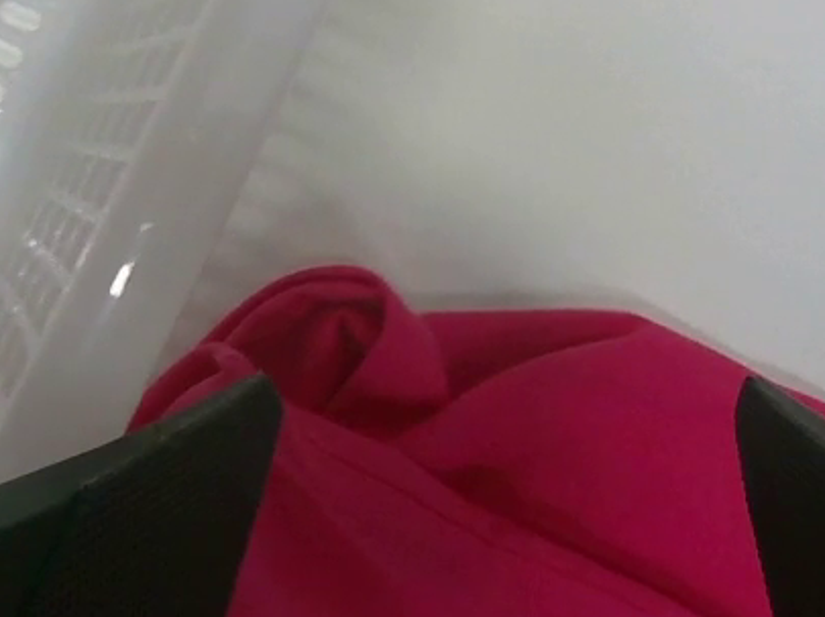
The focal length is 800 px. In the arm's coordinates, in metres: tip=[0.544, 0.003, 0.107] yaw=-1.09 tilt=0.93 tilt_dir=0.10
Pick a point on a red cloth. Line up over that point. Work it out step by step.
Red cloth: pixel (555, 579)
Where the gripper would land: (378, 346)
Error right in the picture ≈ 0.058 m
Error up in the picture ≈ -0.077 m
Picture right, in the arm's axes = (cos(yaw), sin(yaw)) = (cos(-1.09), sin(-1.09)) = (0.462, -0.887)
Picture up, in the arm's axes = (-sin(yaw), cos(yaw)) = (0.887, 0.462)
Move = error right × picture right + error up × picture up = 0.058 × (0.462, -0.887) + (-0.077) × (0.887, 0.462) = (-0.042, -0.087) m
Goal = tip + move = (0.544, 0.003) + (-0.042, -0.087) = (0.502, -0.084) m
Length of the move = √((-0.042)² + (-0.087)²) = 0.097 m
Lined up to begin with (within 0.02 m)? 0.097 ≥ 0.02, so no
